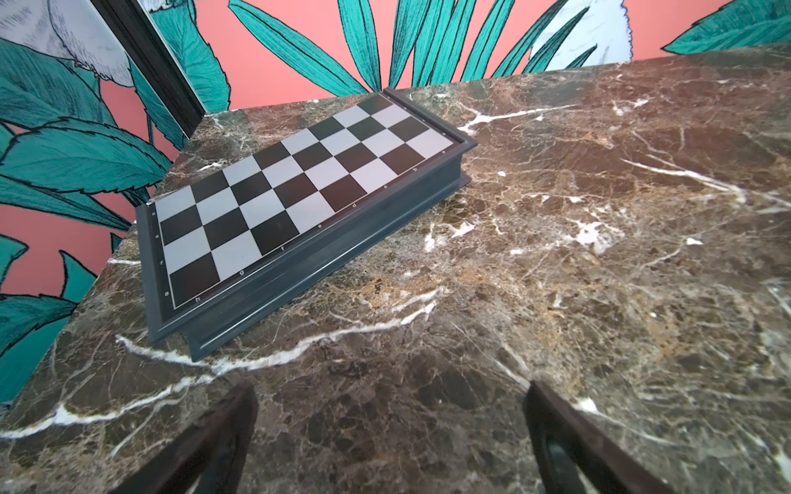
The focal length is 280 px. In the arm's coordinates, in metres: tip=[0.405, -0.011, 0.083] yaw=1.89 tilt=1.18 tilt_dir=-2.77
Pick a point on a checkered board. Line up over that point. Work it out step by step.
Checkered board: pixel (232, 220)
Spot straight below the gripper: (404, 431)
Error right in the image: about -0.121 m
Error up in the image: about 0.123 m
Image right, in the arm's axes = (cos(yaw), sin(yaw)) = (cos(1.89), sin(1.89)) = (-0.314, 0.949)
Image up, in the arm's axes = (-sin(yaw), cos(yaw)) = (-0.949, -0.314)
Move = error right * image right + error up * image up = -0.121 * (-0.314, 0.949) + 0.123 * (-0.949, -0.314) = (-0.079, -0.153) m
Goal = tip + move = (0.405, -0.011) + (-0.079, -0.153) = (0.326, -0.164) m
Length of the move = sqrt((-0.079)^2 + (-0.153)^2) = 0.172 m
Already lined up (within 0.02 m)? 0.172 >= 0.02, so no
